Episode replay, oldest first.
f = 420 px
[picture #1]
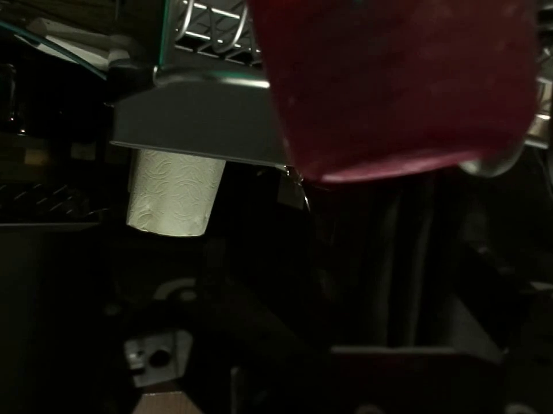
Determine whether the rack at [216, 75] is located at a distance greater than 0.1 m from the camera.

yep

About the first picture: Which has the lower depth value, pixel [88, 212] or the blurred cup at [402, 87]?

the blurred cup at [402, 87]

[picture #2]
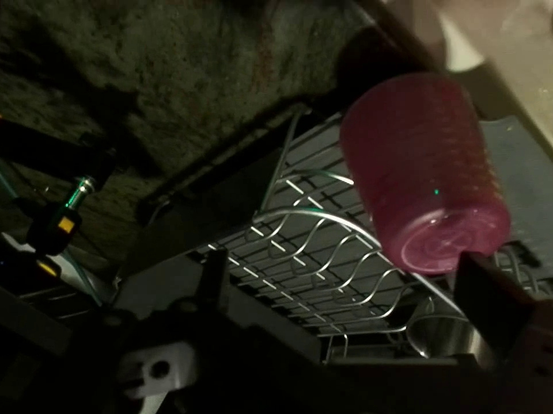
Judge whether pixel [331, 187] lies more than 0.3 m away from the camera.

yep

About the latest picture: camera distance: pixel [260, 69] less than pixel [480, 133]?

nope

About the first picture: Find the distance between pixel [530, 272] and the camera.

approximately 0.353 m

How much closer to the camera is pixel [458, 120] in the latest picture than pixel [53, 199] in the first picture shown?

0.068 m

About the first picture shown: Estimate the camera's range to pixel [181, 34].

approximately 0.391 m

